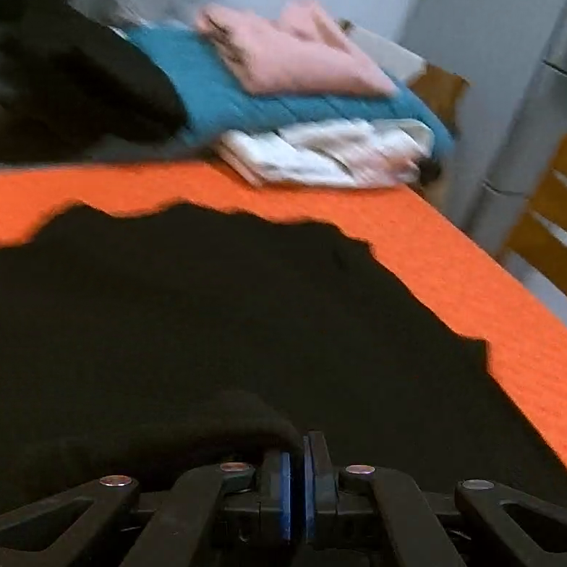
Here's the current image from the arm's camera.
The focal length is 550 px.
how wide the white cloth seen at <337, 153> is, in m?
about 0.077 metres
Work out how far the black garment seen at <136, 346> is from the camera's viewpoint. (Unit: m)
about 0.335 metres
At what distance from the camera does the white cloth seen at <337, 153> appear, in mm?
about 629 millimetres
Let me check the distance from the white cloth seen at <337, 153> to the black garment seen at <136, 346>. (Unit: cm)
about 39.1 centimetres
